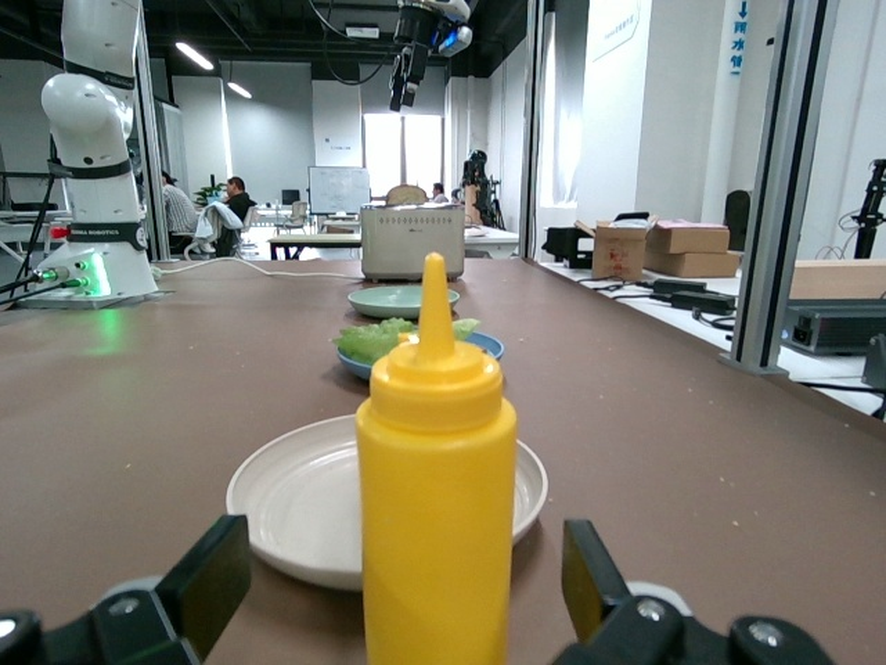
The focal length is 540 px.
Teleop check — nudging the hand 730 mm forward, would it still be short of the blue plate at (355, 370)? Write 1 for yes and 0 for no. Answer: 0
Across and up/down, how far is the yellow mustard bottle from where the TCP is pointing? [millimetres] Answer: right by 8 mm, up by 40 mm
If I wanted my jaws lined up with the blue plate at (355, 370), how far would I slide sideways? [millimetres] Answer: left by 83 mm
